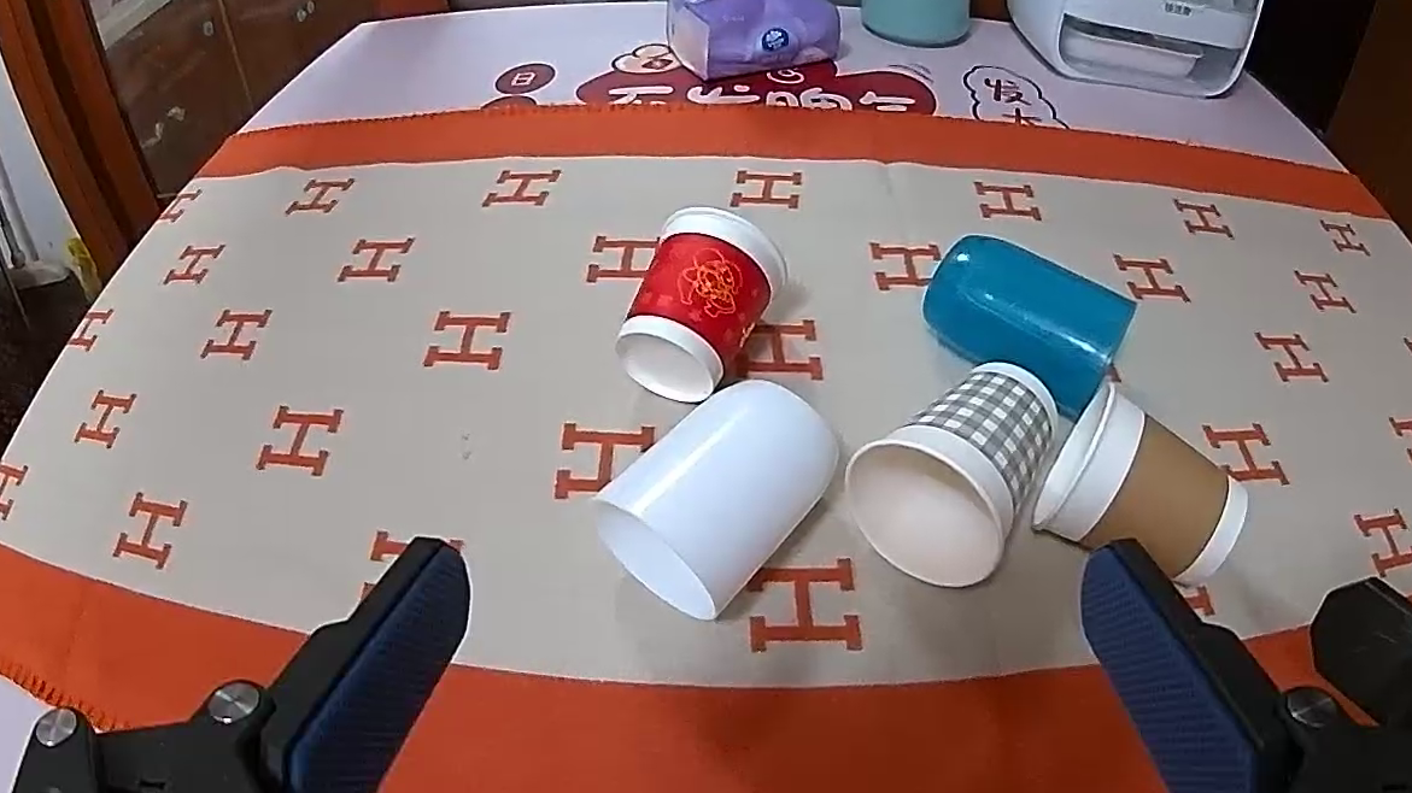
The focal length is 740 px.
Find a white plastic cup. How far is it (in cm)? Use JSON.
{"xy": [721, 491], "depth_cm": 27.3}
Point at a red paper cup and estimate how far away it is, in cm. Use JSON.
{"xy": [714, 274], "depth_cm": 34.9}
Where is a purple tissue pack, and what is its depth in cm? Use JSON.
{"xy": [761, 23], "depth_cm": 60.4}
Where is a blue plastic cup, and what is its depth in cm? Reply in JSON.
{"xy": [1002, 300], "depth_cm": 35.8}
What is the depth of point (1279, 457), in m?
0.348
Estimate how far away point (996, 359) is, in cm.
36.7
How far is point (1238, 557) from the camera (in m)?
0.305
